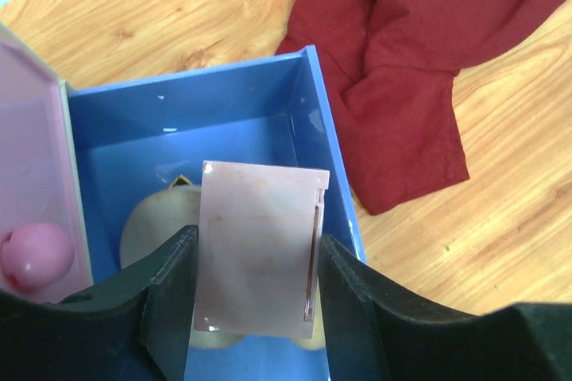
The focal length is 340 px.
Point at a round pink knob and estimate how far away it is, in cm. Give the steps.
Location: (36, 254)
Endpoints: (16, 228), (54, 283)
Size in the image = sqrt((54 - 16)^2 + (283 - 228)^2) = 67 px
True size: about 1.9 cm
Distance from the camera = focal length * true size / size in the image = 340 * 1.9 / 67 = 9.6 cm
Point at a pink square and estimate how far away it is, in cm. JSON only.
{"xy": [260, 202], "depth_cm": 14.0}
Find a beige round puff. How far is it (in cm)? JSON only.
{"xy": [149, 230], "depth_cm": 18.0}
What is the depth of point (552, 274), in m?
0.305
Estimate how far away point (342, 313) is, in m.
0.102
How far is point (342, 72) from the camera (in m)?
0.314
